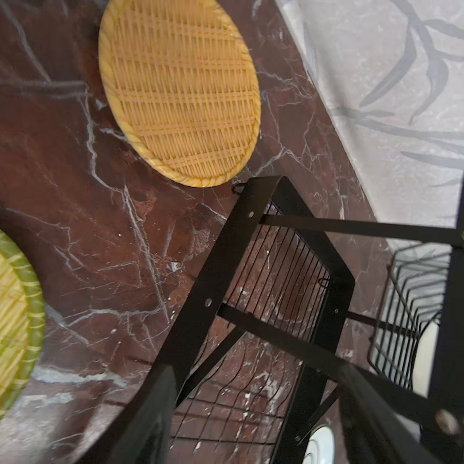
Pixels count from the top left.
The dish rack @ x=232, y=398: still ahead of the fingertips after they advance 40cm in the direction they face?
No
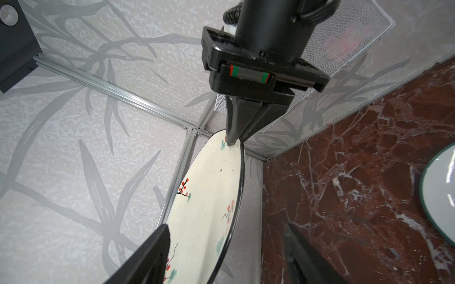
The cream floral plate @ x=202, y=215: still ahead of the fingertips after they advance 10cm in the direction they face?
No
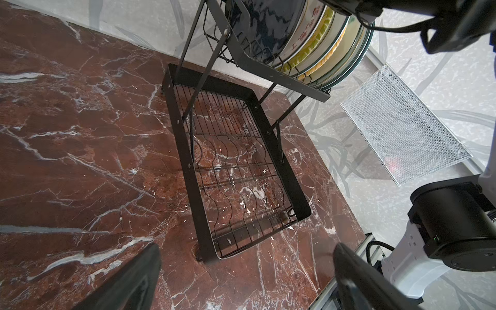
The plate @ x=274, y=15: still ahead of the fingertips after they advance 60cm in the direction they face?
No
